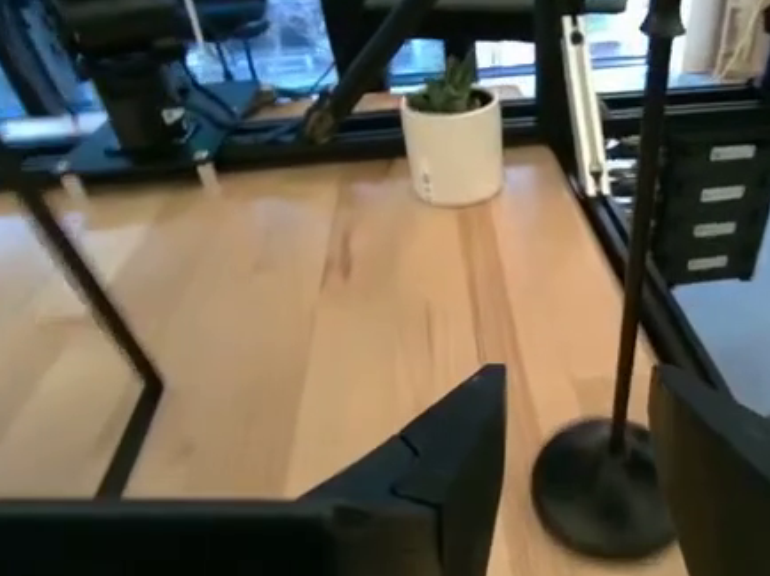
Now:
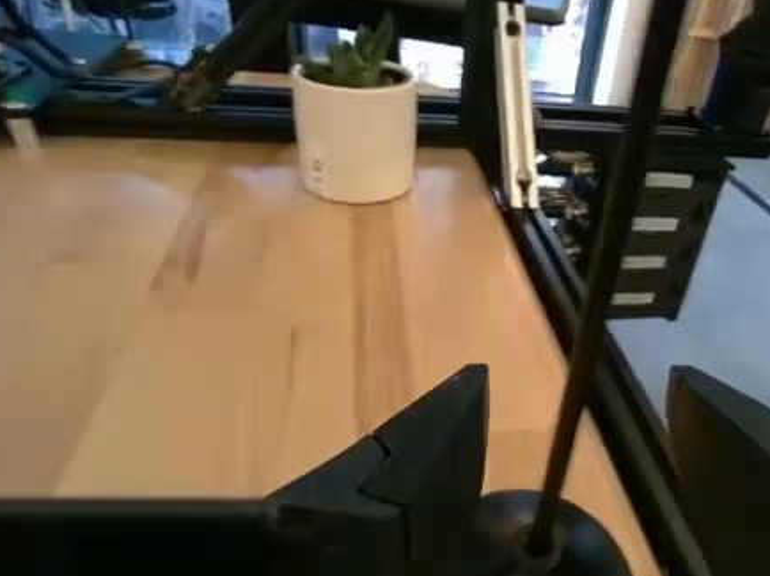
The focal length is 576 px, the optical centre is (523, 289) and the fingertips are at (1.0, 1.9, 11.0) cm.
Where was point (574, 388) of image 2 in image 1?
[625, 349]
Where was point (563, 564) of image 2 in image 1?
[632, 460]
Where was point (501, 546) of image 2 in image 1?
[588, 452]
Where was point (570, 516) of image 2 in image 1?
[635, 430]
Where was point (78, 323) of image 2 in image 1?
[277, 317]
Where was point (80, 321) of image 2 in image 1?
[278, 316]
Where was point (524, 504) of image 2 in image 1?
[603, 424]
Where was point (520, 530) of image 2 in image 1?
[603, 439]
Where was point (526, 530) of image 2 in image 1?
[606, 439]
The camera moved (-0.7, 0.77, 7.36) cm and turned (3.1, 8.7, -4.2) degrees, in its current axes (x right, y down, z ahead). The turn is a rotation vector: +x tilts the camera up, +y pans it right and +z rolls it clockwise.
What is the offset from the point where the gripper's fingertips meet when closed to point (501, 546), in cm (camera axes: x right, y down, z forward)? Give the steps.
In image 1: (588, 452)
Lens distortion: small
Corrected for the turn = (588, 452) rotated by (-3.1, -8.7, 4.2) degrees = (487, 487)
Parallax in y = 487 - 546 = -59 px
Pixels from centre = 487 - 289 = 198 px
Depth = (focal length · move down - pixels from centre · move ahead) / parallax = (576 · 0.77 - 198 · 7.36) / (-59) = (443.52 - 1457.28) / (-59) = -1013.76 / (-59) = 17.2 cm
Right of the camera = (x - centre x) · depth / focal length = (501 - 523) · 17.2 / 576 = -0.7 cm
Down from the camera = (y - centre y) · depth / focal length = (546 - 289) · 17.2 / 576 = 7.7 cm
Offset = (right, down, depth) - fingertips = (-0.7, 7.7, 17.2) - (1.0, 1.9, 11.0) = (-1.7, 5.8, 6.2) cm
Between the fingers? no
